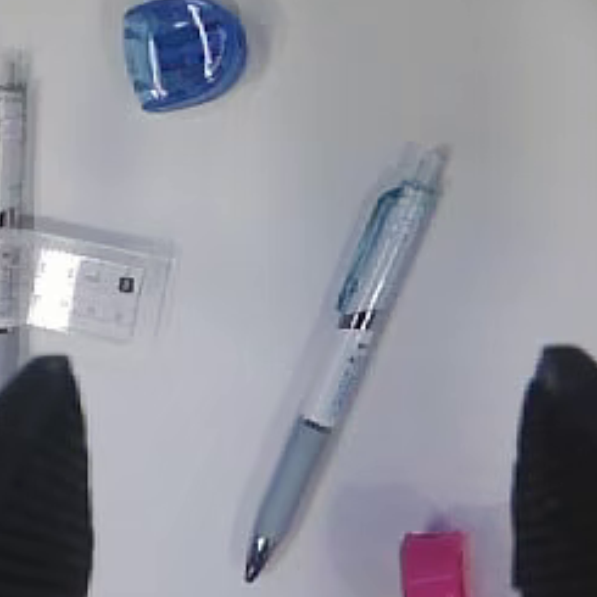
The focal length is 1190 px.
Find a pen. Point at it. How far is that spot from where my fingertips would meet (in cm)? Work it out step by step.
Where the fingertips would meet: pixel (292, 384), depth ≈ 12.1 cm
Pen: pixel (400, 218), depth ≈ 38.7 cm
Ahead = object depth - fingertip depth = 38.7 - 12.1 = 26.6 cm
Right of the fingertips ≈ 3.2 cm
Down from the fingertips ≈ 0.2 cm
Total distance = √(ahead² + right² + down²) = √(26.6² + 3.2² + 0.2²) = 26.8 cm
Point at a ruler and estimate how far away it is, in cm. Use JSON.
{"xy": [91, 283], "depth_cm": 41.2}
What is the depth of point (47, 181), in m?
0.420
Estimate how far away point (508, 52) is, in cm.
39.3
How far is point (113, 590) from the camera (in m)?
0.403
